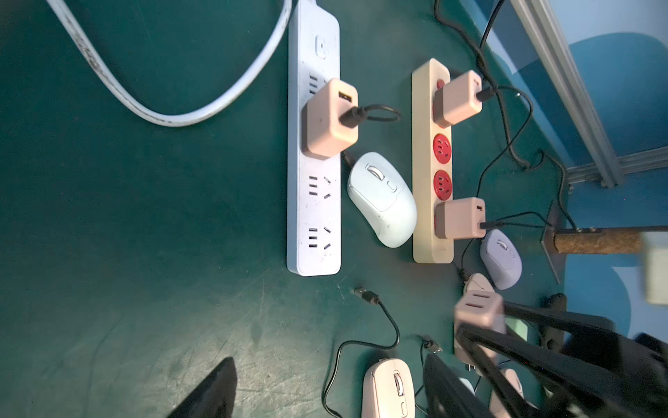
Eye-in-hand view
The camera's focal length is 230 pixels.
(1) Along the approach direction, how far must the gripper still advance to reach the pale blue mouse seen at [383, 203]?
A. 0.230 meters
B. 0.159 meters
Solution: B
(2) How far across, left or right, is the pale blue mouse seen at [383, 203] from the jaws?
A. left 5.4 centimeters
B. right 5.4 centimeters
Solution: B
